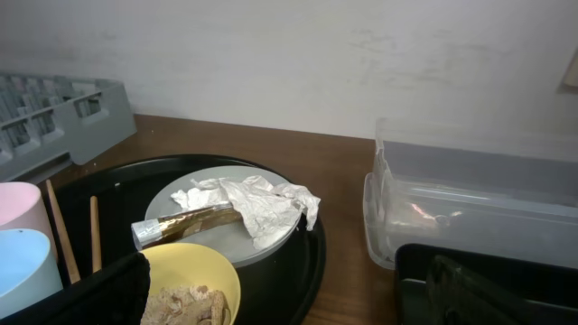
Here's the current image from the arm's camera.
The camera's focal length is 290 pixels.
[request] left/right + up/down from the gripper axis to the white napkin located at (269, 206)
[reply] To center the white napkin located at (269, 206) on the tool axis, the gripper moves 2.0 cm left and 10.7 cm down.
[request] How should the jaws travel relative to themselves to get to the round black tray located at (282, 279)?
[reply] You'd move 0.5 cm left, 15.6 cm down and 14.5 cm forward.
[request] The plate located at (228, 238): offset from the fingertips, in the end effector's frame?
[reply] Using the gripper's own axes, the move from the fingertips to the plate located at (228, 238) is 6.9 cm left, 15.0 cm down and 19.8 cm forward.
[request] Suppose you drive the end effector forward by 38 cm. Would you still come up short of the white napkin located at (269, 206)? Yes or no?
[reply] No.
